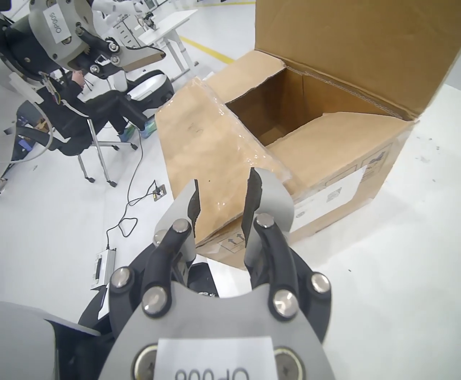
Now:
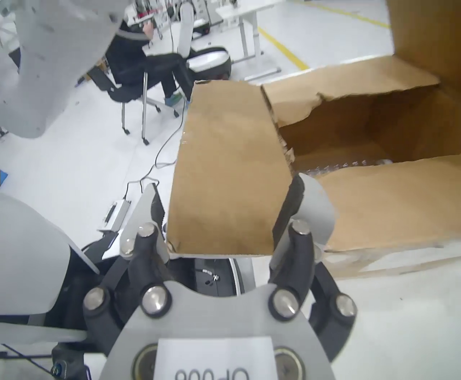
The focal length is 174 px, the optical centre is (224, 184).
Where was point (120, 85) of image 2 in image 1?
[69, 138]
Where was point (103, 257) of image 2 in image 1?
[98, 318]
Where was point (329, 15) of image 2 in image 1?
[247, 8]
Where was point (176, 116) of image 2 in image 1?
[135, 148]
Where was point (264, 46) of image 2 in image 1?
[196, 56]
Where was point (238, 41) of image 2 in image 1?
[171, 59]
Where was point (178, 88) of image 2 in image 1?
[128, 121]
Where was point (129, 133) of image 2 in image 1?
[94, 180]
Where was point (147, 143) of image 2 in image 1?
[115, 184]
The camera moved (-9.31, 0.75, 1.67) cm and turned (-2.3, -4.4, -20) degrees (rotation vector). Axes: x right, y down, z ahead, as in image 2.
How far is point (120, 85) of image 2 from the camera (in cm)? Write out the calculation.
Same point in image 1: (69, 138)
Lens distortion: too large to triangulate
Depth by eye: about 150.7 cm
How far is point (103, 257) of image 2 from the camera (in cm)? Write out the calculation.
Same point in image 1: (98, 318)
Lens distortion: too large to triangulate
Depth by eye: about 67.8 cm
